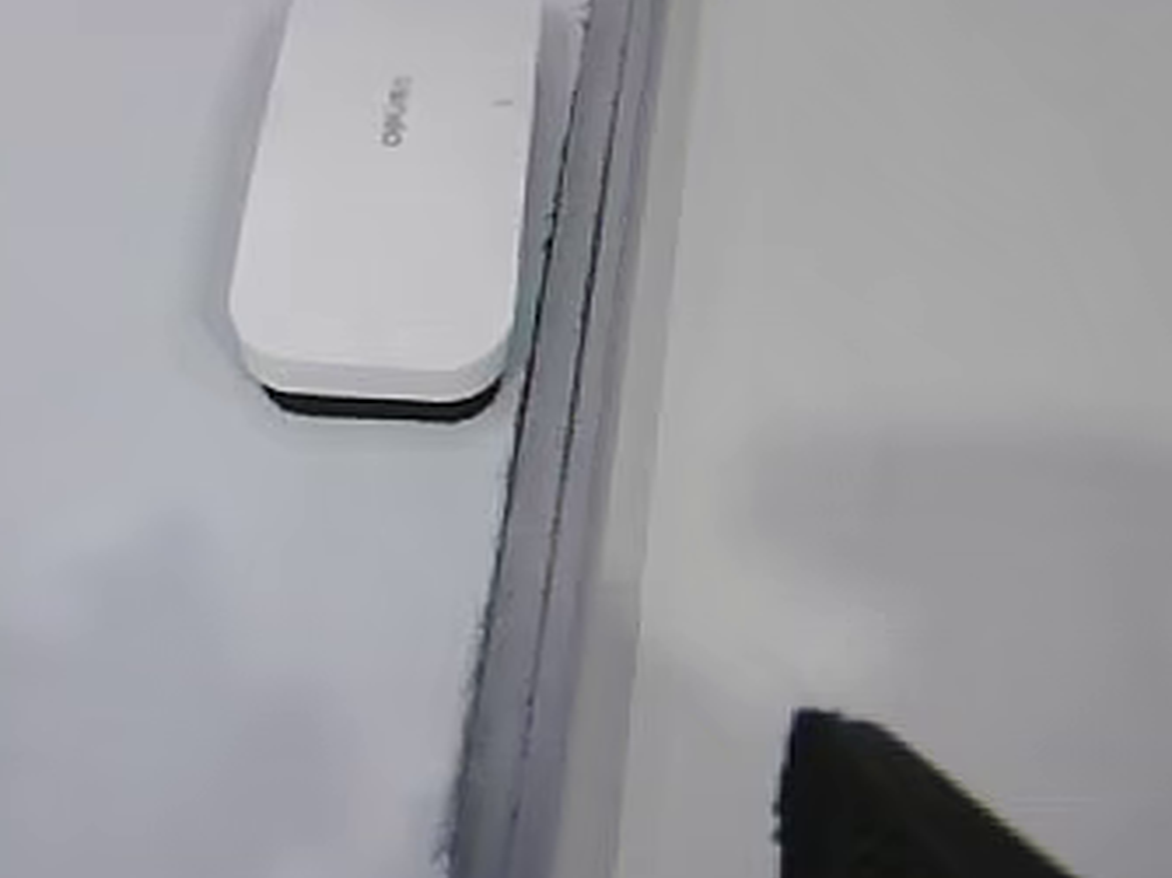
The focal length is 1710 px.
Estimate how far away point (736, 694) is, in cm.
34.1
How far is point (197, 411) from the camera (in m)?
0.381
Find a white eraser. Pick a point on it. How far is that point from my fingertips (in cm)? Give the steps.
Where the fingertips would meet: pixel (337, 834), depth ~ 12.1 cm
White eraser: pixel (372, 285), depth ~ 36.7 cm
Forward = object depth - fingertip depth = 36.7 - 12.1 = 24.6 cm
Right of the fingertips ~ 0.5 cm
Down from the fingertips ~ -6.6 cm
Total distance = sqrt(forward**2 + right**2 + down**2) = sqrt(24.6**2 + 0.5**2 + (-6.6)**2) = 25.5 cm
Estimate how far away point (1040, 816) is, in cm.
32.2
